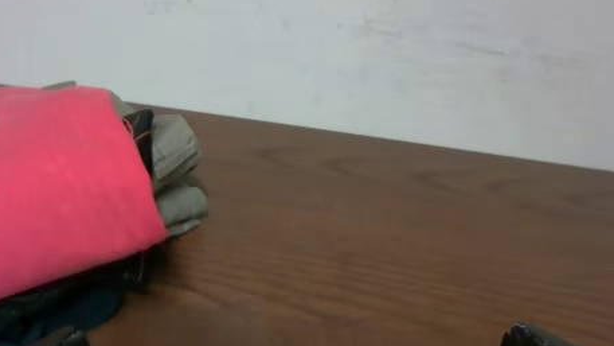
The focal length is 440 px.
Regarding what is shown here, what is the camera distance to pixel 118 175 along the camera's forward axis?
0.22 m

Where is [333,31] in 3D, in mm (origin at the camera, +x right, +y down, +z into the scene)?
(33, -175, 550)

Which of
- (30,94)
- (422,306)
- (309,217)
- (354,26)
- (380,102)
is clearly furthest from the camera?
(380,102)

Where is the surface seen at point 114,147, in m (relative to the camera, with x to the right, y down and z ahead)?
(-0.102, -0.013, 0.231)

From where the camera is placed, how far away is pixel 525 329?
8.8 centimetres

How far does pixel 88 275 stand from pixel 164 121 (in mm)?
143

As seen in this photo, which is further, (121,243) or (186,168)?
(186,168)

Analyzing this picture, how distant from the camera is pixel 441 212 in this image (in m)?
0.47

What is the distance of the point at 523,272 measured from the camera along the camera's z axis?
1.315 ft

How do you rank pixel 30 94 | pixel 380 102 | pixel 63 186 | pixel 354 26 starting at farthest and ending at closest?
pixel 380 102, pixel 354 26, pixel 30 94, pixel 63 186

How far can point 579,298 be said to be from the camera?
0.38 meters

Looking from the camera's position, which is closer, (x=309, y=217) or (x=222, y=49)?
(x=309, y=217)

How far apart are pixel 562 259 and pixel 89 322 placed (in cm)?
42.3

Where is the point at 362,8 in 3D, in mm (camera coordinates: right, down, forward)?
(66, -198, 538)

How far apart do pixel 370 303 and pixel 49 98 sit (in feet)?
0.85

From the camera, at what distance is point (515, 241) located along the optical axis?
443 millimetres

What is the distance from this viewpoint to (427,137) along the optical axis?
2.001 feet

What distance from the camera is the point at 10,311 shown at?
0.22m

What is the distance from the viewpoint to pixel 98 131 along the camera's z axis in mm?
235

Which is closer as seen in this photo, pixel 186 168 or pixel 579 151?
pixel 186 168

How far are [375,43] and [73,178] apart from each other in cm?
42.9

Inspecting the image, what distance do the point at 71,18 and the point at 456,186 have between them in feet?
1.71

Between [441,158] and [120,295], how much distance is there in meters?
0.44
